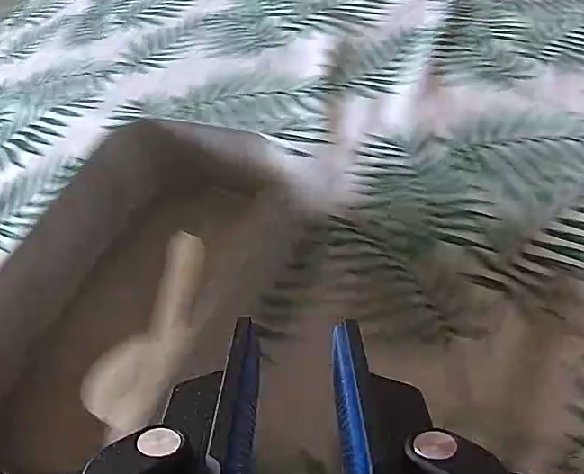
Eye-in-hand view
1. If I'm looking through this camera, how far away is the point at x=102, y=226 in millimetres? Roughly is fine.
318
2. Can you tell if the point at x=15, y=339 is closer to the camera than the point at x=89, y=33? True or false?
True
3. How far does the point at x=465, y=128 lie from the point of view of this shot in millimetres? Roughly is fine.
338
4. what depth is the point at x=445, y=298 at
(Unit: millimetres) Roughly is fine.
264
